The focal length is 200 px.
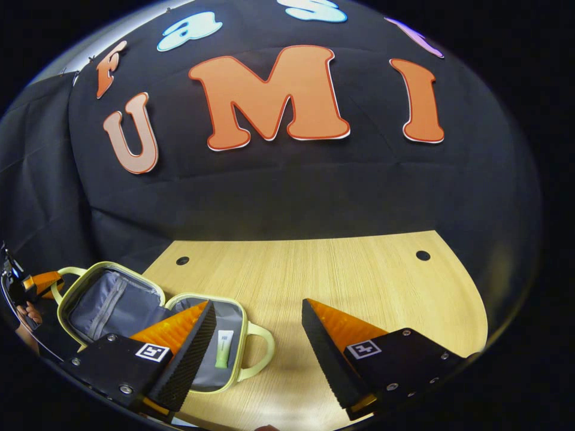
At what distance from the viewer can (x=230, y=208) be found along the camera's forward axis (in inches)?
23.15

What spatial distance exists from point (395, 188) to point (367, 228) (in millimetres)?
185

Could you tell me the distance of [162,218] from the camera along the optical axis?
2.048 ft

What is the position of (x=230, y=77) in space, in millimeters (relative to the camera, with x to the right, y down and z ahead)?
(-119, -393, 345)

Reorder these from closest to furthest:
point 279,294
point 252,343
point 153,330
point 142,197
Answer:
1. point 153,330
2. point 252,343
3. point 279,294
4. point 142,197

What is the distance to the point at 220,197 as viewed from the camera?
1.851ft

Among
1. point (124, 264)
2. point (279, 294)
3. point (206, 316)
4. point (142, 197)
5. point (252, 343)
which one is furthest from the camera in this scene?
point (124, 264)

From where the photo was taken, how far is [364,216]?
57.9 centimetres

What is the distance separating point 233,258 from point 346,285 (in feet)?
1.226

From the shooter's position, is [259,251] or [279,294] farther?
[259,251]

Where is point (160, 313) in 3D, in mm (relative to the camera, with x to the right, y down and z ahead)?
(-288, 268, 325)

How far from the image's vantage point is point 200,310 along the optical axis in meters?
0.117

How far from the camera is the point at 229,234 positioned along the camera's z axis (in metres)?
0.664

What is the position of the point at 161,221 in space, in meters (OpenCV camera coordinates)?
(-0.484, 0.023, 0.631)

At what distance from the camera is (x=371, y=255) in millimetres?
568

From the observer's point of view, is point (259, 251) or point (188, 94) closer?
point (188, 94)

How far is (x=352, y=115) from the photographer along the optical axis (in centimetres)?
39.1

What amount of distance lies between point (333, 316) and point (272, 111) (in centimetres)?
46.5

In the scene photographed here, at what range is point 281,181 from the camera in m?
0.520

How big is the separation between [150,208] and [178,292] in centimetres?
37.6

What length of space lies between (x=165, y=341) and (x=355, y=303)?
46.3 cm

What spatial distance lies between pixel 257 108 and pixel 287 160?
17.3cm

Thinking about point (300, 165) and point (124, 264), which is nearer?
point (300, 165)
